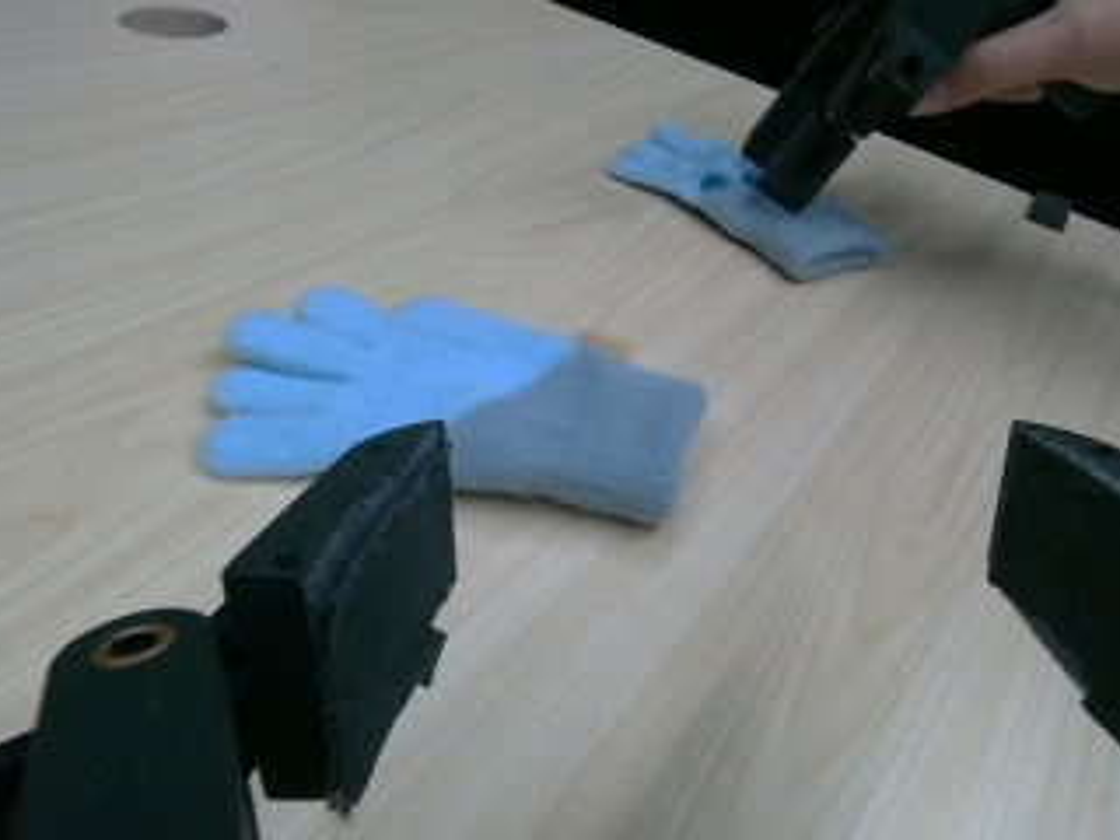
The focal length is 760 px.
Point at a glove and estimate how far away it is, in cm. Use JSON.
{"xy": [572, 425], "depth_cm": 20.5}
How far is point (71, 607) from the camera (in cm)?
16.0
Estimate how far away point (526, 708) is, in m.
0.163
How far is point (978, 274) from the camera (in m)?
0.354
